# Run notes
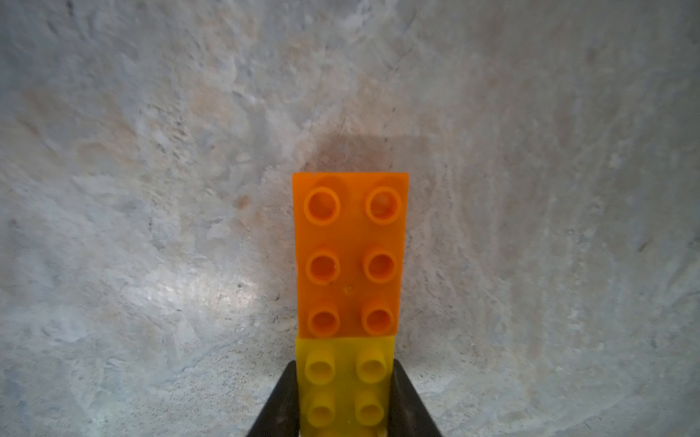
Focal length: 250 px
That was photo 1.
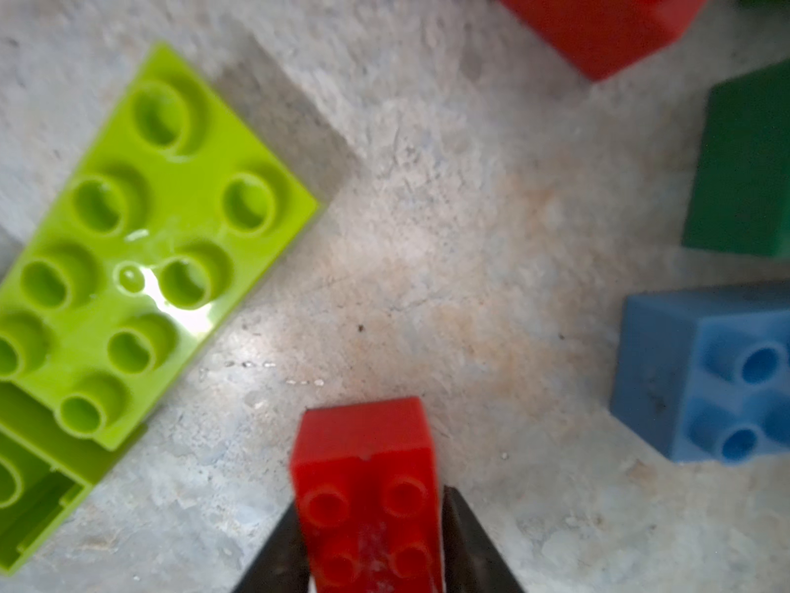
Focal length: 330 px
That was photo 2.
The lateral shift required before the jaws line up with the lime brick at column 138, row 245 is 4.2 cm left.
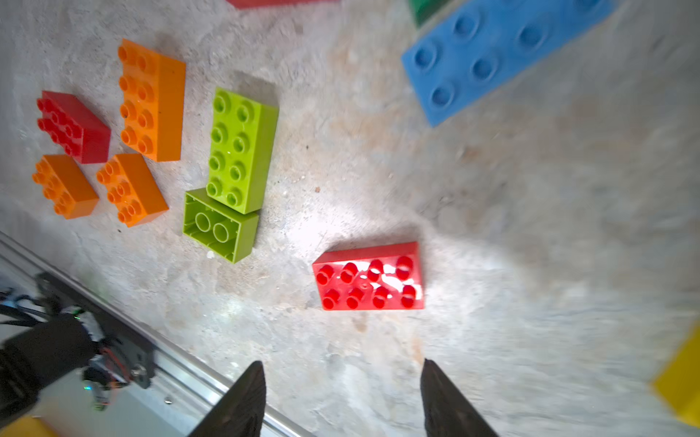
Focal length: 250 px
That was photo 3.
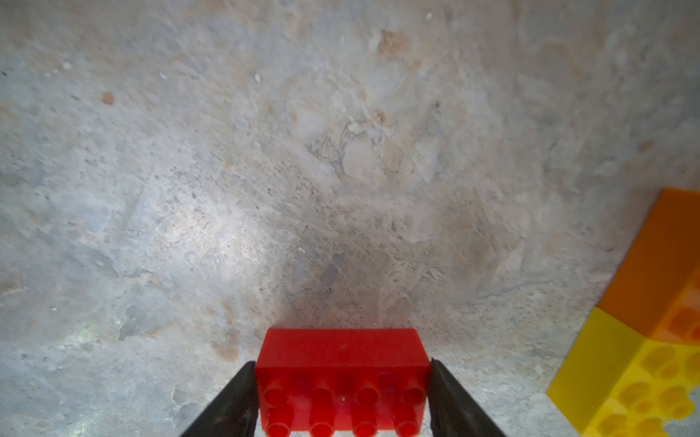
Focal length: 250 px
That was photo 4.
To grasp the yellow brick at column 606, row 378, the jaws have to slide right.
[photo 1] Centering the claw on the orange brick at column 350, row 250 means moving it 0.2 cm right and 5.2 cm up.
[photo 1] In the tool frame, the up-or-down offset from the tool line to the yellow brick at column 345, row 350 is 2.1 cm up.
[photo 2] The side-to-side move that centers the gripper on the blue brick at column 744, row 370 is 7.5 cm right.
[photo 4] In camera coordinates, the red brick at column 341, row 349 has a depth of 9.1 cm.
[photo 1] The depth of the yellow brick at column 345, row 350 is 7.8 cm.
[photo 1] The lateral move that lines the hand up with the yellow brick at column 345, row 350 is 0.1 cm right.
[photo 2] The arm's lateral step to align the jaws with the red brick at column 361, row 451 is 0.3 cm left.
